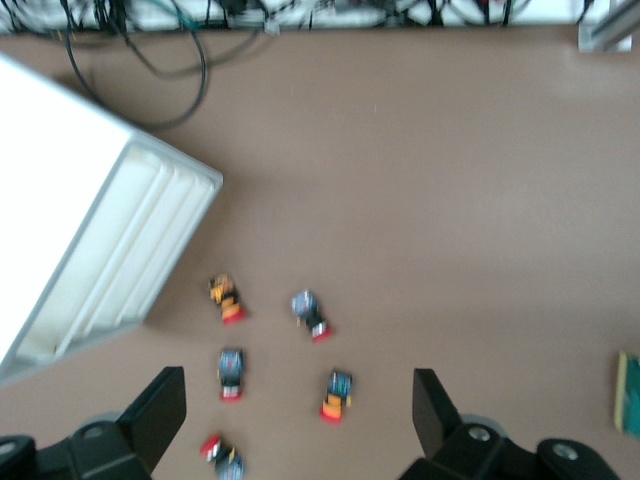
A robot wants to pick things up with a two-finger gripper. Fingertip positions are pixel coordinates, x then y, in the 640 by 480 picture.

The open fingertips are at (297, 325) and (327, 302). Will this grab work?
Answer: Yes

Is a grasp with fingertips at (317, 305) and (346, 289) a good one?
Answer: No

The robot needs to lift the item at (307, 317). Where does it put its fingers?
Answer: [[297, 322], [326, 307]]

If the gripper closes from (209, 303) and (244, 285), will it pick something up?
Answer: Yes

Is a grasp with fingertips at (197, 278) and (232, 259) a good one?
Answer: No

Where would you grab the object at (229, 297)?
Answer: [[210, 306], [248, 295]]

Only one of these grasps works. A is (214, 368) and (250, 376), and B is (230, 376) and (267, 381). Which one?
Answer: A

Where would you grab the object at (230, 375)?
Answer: [[216, 372], [249, 374]]

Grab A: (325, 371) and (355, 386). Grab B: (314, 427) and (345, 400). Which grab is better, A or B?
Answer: A

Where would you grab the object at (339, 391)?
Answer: [[320, 389], [356, 399]]

